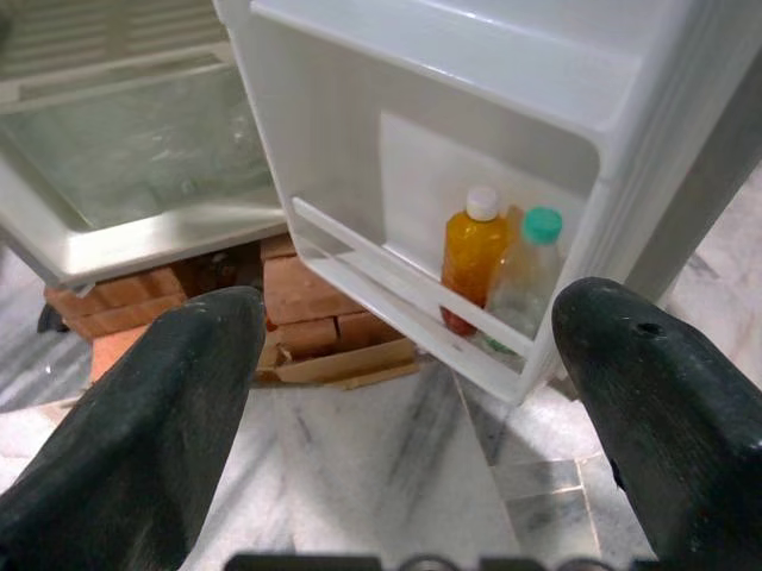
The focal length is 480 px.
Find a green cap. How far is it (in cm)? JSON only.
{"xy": [541, 226], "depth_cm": 38.4}
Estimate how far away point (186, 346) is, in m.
0.068
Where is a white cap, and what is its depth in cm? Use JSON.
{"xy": [482, 207], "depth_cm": 43.0}
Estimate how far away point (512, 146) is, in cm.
39.9
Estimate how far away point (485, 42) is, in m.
0.315
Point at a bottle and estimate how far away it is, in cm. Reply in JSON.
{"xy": [525, 278], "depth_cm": 43.6}
